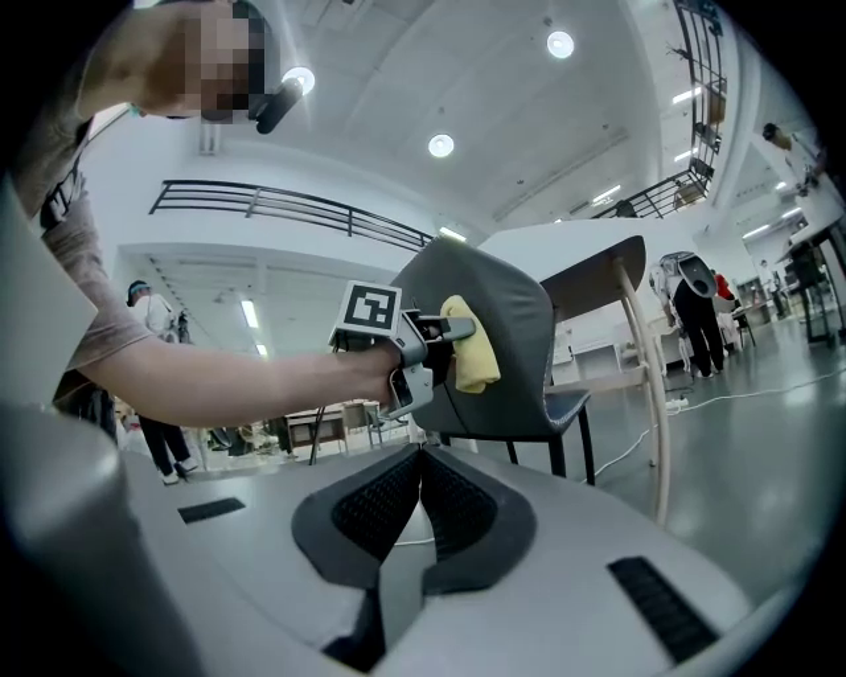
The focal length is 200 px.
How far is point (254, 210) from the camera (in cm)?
199.1
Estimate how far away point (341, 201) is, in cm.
312.5
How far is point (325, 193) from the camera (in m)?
2.958
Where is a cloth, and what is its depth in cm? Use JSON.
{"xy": [472, 345], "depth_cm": 29.5}
